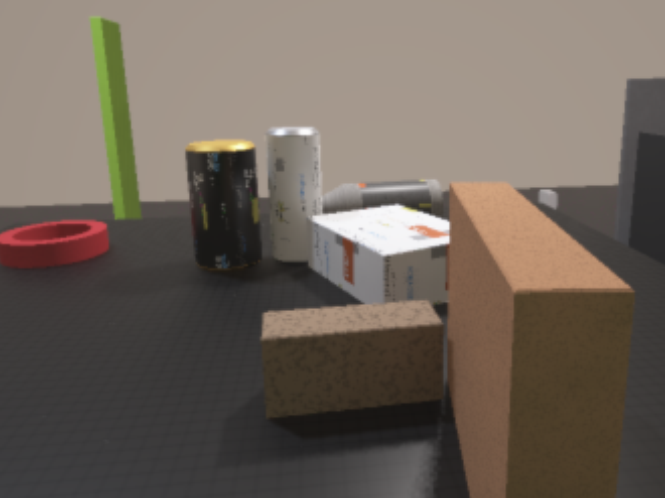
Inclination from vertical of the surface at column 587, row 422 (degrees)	0°
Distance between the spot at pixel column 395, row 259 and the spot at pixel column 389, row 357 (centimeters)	13.0 cm
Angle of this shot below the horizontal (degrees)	16°
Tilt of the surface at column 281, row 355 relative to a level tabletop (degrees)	90°
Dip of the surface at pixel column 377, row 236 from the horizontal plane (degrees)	0°
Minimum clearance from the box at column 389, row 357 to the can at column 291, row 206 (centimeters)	23.0 cm
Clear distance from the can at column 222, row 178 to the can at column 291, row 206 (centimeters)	1.0 cm
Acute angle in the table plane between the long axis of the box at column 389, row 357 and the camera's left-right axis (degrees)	5°
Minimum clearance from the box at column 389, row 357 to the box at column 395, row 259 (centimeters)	8.5 cm
